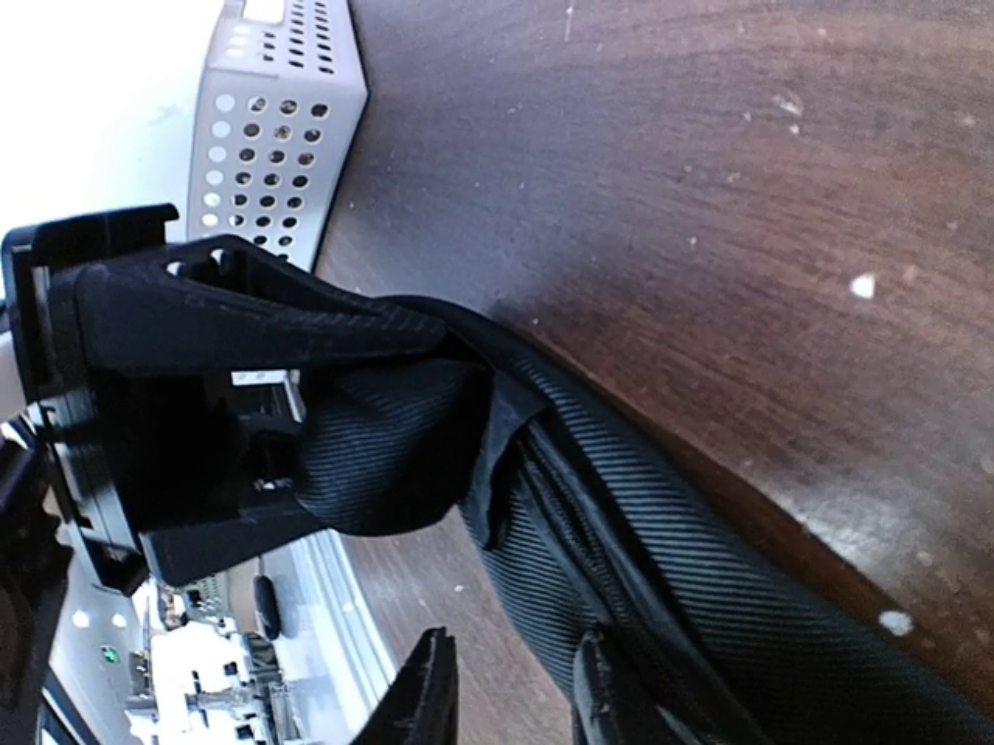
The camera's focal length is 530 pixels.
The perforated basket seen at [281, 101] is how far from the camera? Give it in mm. 210
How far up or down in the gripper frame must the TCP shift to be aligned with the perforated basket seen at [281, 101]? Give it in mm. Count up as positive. +118
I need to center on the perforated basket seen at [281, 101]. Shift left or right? left
